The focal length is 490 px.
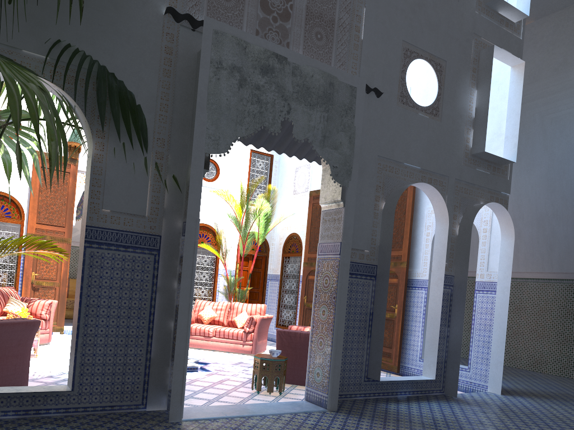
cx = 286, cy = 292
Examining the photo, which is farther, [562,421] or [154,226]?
[562,421]

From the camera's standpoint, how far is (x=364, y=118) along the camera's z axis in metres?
3.90

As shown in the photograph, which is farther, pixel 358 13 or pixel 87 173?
pixel 358 13

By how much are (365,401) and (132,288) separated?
204 cm

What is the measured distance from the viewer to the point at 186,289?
9.48 ft

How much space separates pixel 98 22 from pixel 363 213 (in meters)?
2.23

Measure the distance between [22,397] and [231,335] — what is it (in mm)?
4061

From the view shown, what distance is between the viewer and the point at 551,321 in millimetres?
6811

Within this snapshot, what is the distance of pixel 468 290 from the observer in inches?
314

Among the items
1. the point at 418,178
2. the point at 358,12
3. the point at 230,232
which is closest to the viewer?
the point at 358,12

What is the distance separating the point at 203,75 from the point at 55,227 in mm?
4867

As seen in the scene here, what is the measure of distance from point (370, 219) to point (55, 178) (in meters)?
4.95

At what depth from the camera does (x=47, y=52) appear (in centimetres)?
267

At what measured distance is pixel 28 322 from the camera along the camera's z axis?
11.4 ft

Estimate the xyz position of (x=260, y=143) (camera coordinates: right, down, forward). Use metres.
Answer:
(-0.22, -1.27, 4.17)

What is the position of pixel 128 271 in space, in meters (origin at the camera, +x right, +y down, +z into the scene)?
(-0.96, -0.13, 2.99)

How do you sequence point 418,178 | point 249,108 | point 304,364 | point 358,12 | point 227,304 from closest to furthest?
point 249,108
point 358,12
point 418,178
point 304,364
point 227,304

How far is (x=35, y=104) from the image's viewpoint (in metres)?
2.28

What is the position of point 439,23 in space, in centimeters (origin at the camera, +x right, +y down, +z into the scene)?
(133, -235, 429)

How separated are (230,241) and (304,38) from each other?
199 inches

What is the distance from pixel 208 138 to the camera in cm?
292

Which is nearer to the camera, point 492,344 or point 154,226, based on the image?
point 154,226

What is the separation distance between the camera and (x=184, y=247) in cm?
287
